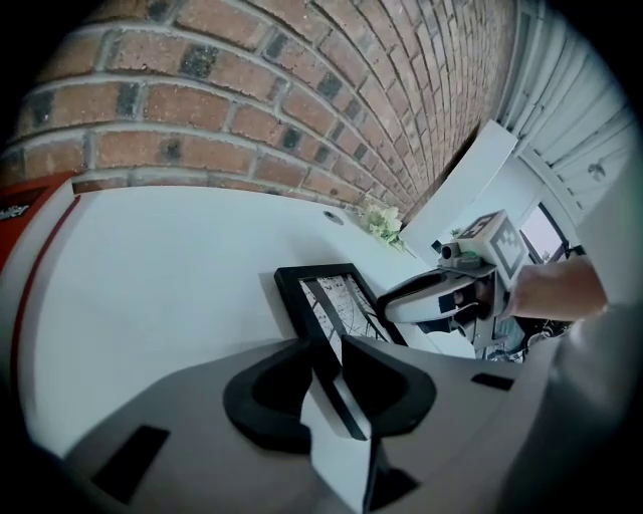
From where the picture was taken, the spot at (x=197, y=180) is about 17.5 cm away.
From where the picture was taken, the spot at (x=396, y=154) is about 43.2 cm away.
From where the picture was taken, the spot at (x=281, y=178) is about 27.4 cm away.
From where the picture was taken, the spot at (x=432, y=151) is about 56.1 cm away.
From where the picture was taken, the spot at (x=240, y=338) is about 9.4 cm away.
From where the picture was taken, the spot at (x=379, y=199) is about 61.3 cm away.
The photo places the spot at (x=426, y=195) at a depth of 102.5 cm.
